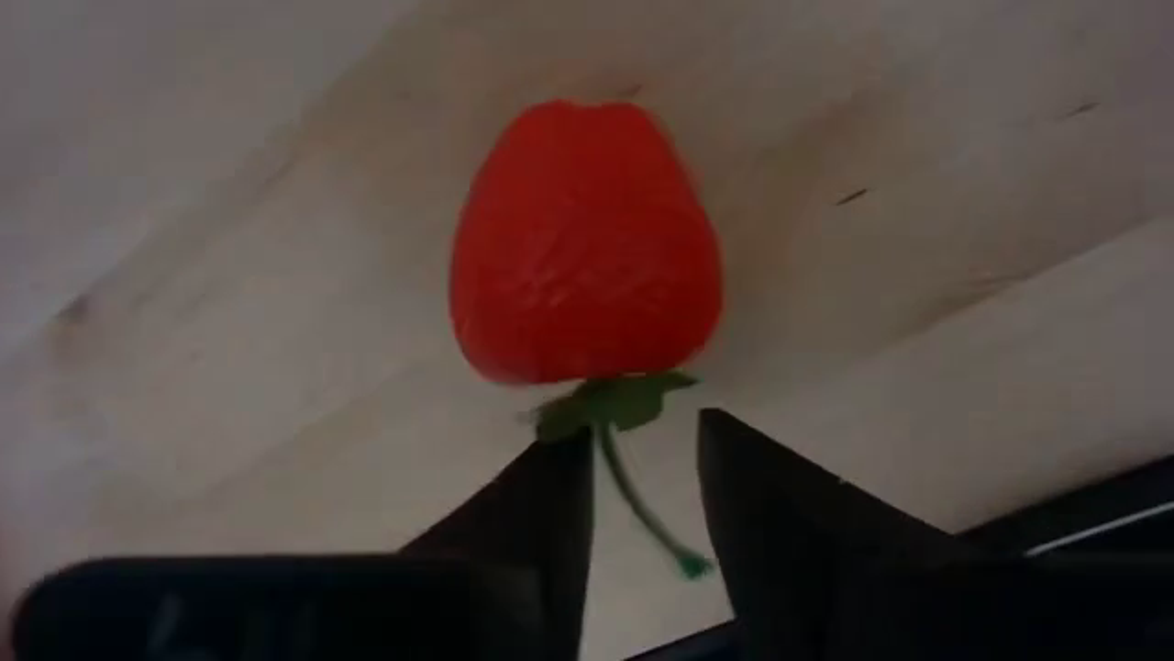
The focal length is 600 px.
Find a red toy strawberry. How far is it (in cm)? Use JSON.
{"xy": [584, 246], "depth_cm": 7.5}
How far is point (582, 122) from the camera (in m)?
0.082
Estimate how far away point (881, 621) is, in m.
0.051
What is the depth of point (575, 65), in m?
0.091
